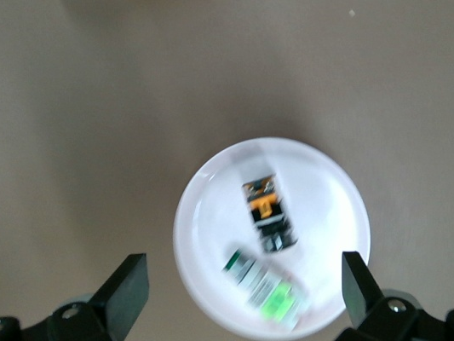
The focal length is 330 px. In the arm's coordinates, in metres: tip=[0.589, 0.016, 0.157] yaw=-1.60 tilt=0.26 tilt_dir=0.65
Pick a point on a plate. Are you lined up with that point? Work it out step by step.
Plate: at (332, 187)
Where the gripper would land: (275, 217)
Gap right in the picture ~ 0.050 m
Gap up in the picture ~ 0.024 m
Picture right, in the arm's axes = (cos(yaw), sin(yaw)) = (cos(-1.60), sin(-1.60)) = (-0.029, -1.000)
Picture up, in the arm's axes = (-sin(yaw), cos(yaw)) = (1.000, -0.029)
Move = gap right * picture right + gap up * picture up = 0.050 * (-0.029, -1.000) + 0.024 * (1.000, -0.029) = (0.023, -0.051) m
Target = tip + move = (0.589, 0.016) + (0.023, -0.051) = (0.612, -0.035) m
Distance to move = sqrt(0.023**2 + (-0.051)**2) = 0.056 m
Lined up (within 0.02 m)? 0.056 >= 0.02, so no
